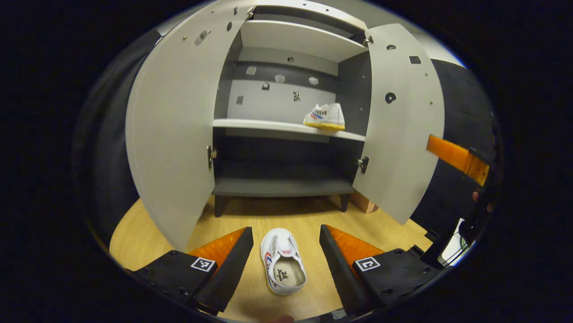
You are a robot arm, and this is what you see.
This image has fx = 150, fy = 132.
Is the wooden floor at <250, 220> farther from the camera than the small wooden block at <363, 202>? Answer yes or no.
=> No
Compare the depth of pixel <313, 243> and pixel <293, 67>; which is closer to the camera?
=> pixel <313, 243>
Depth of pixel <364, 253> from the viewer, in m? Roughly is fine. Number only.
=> 0.08
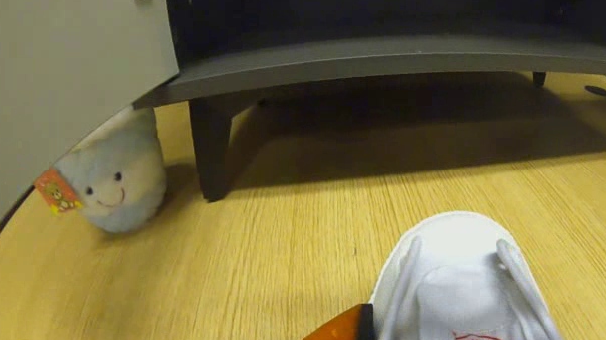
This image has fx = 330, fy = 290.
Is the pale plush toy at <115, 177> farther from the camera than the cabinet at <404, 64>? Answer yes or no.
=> Yes
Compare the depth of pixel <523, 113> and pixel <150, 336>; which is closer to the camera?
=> pixel <150, 336>
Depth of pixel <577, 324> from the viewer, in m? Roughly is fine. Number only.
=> 0.12
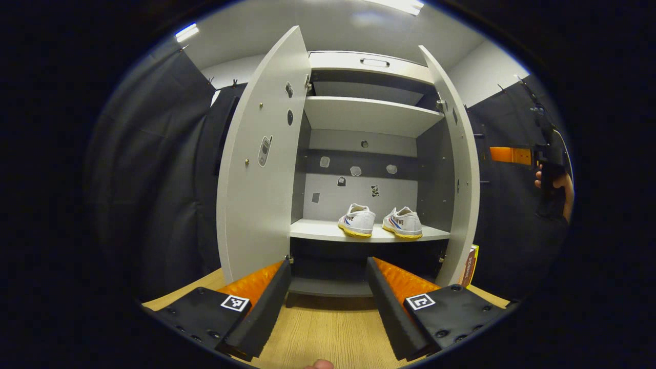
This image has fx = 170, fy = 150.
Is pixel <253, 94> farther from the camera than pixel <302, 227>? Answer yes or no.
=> No
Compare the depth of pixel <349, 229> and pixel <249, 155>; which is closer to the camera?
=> pixel <249, 155>
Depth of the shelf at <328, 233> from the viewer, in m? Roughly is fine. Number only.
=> 0.43
